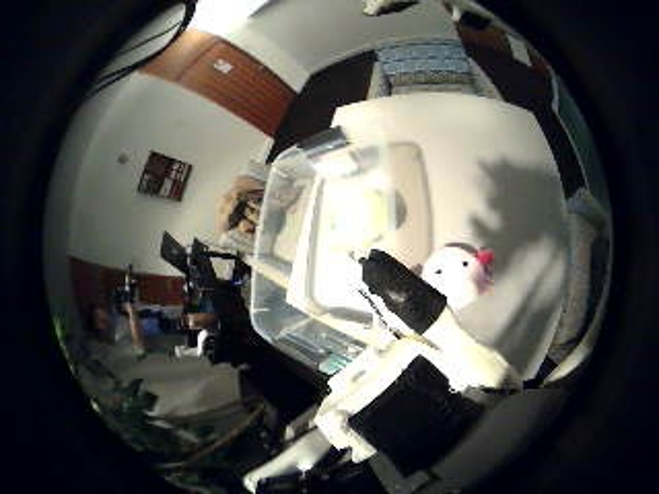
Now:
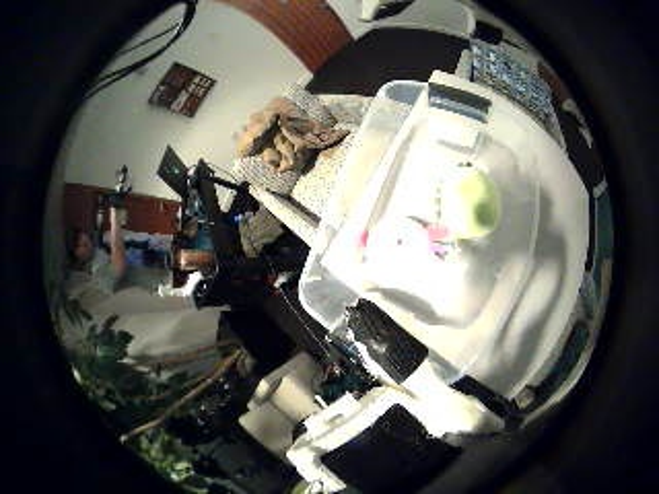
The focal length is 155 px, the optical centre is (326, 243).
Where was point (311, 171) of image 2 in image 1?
[284, 228]
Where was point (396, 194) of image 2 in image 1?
[320, 232]
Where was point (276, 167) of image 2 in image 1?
[253, 234]
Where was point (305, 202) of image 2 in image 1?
[284, 254]
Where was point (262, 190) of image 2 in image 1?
[247, 254]
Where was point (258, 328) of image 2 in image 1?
[277, 381]
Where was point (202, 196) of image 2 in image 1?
[200, 268]
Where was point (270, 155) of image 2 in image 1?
[245, 225]
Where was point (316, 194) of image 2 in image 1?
[291, 246]
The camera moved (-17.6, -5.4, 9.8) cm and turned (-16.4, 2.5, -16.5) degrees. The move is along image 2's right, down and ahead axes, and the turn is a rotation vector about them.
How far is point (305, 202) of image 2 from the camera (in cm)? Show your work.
In image 1: (284, 254)
Lens distortion: small
With the camera's turn undone = (284, 254) rotated by (16.4, -2.5, 16.5) degrees = (280, 195)
Disparity in x = 280 - 305 = -25 px
Pixels from centre = 280 - 326 = -46 px
Depth = (focal length · move right - pixels from centre · move ahead) / disparity = (155 · (-17.6) - (-46) · 9.8) / (-25) = (-2728 - (-450.8)) / (-25) = -2277.2 / (-25) = 91.1 cm
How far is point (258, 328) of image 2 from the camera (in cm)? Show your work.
In image 1: (277, 381)
Lens distortion: too large to triangulate
Depth by eye ≈ 128.7 cm
